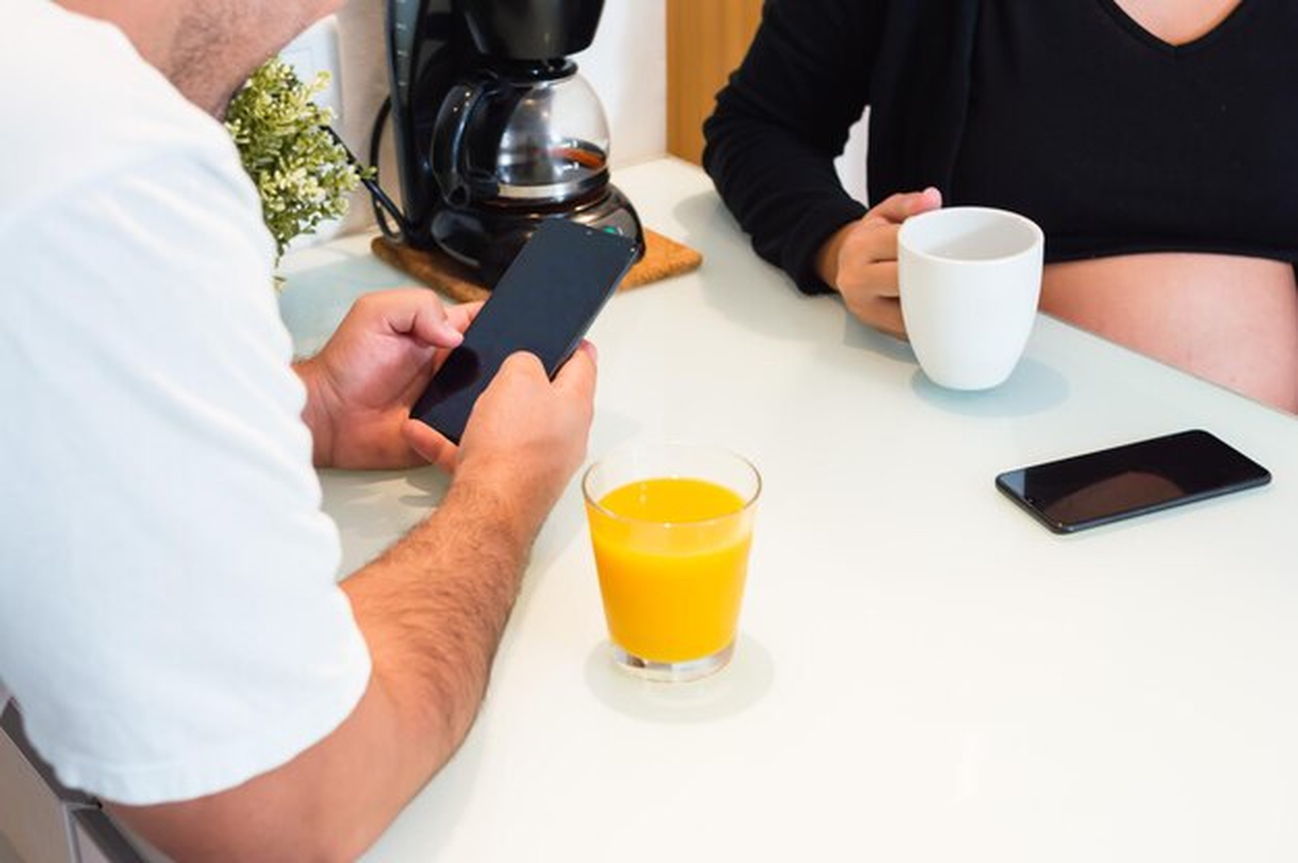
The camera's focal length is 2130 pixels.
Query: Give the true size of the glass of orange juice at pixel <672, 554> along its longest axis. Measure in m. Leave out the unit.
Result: 0.12
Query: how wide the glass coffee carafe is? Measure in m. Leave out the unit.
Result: 0.12
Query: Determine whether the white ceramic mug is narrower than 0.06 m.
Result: no
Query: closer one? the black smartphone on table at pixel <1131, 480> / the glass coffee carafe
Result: black smartphone on table
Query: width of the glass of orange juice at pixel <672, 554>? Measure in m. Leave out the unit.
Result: 0.08
